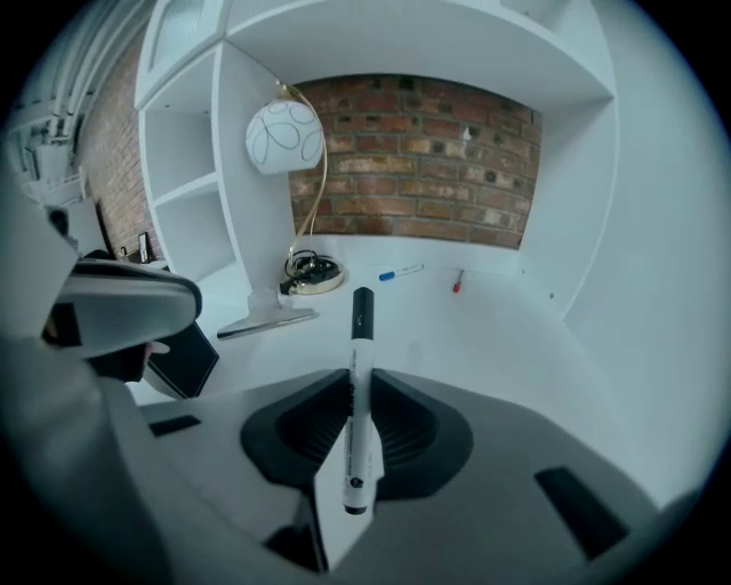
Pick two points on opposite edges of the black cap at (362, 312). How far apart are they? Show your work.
Actual size ≈ 3.8 cm
Edges: (362, 337), (364, 287)
Apparent size = √((364 − 362)² + (337 − 287)²) = 50 px
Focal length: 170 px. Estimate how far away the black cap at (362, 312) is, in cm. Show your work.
Depth = focal length × actual size ÷ apparent size = 170 × 3.8 ÷ 50 = 12.9 cm
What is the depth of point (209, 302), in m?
0.32
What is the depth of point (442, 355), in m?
0.23
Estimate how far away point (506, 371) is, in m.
0.20
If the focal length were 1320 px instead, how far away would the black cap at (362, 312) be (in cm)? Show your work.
Depth = focal length × actual size ÷ apparent size = 1320 × 3.8 ÷ 50 = 100.3 cm
